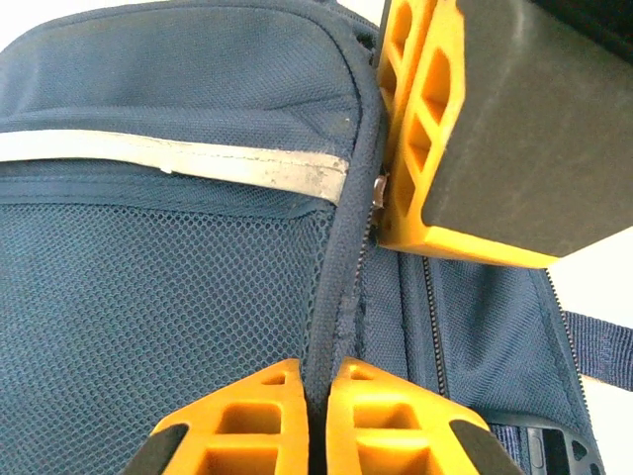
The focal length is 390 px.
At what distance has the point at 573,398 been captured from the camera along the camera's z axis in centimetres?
14.8

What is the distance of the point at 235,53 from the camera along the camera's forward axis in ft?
0.434

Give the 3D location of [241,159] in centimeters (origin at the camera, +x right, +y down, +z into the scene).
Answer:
(-2.1, -2.3, 11.7)

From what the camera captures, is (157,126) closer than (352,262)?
No

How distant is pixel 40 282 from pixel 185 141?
7.6 cm

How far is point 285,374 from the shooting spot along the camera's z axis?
0.270 ft

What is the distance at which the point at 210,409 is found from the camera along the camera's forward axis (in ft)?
0.225

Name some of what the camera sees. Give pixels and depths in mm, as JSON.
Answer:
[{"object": "backpack", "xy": [179, 328], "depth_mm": 121}]

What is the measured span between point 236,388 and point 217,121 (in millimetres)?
84

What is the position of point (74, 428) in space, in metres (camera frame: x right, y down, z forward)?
(-0.076, 0.061, 0.123)

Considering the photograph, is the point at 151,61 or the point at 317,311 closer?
the point at 317,311

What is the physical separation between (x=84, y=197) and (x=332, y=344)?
0.111 m

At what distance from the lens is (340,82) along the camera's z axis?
111mm

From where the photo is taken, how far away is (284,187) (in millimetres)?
111

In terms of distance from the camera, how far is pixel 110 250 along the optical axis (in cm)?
13.3

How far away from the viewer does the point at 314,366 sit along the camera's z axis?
0.275 ft

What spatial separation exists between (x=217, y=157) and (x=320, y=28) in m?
0.051
